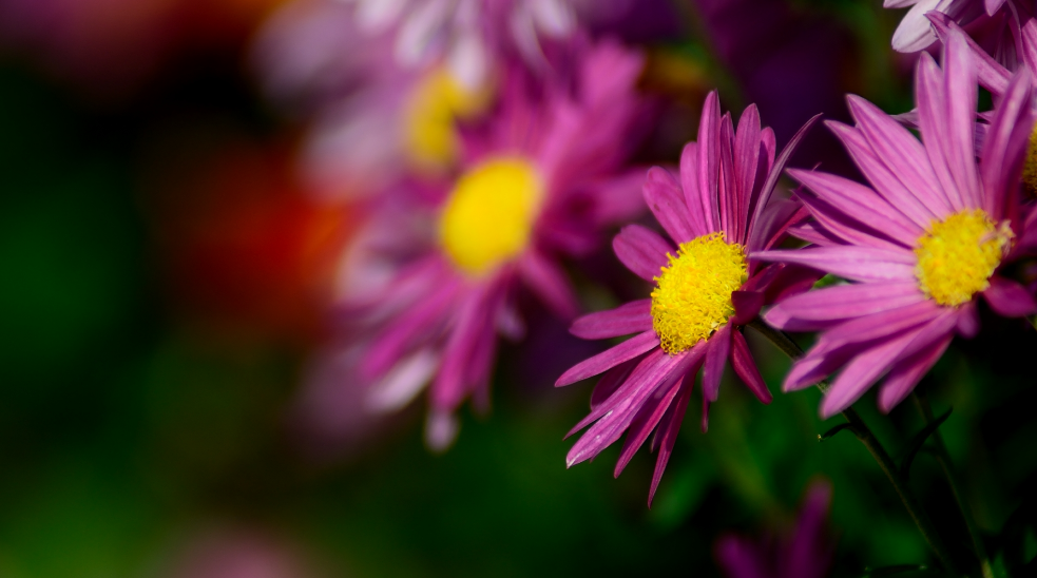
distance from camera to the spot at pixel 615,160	24.0 centimetres.
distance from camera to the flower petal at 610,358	17.4 centimetres.
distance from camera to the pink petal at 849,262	15.9 centimetres.
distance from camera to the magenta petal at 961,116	15.5 centimetres.
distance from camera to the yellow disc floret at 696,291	16.7 centimetres.
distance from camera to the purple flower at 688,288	16.8 centimetres.
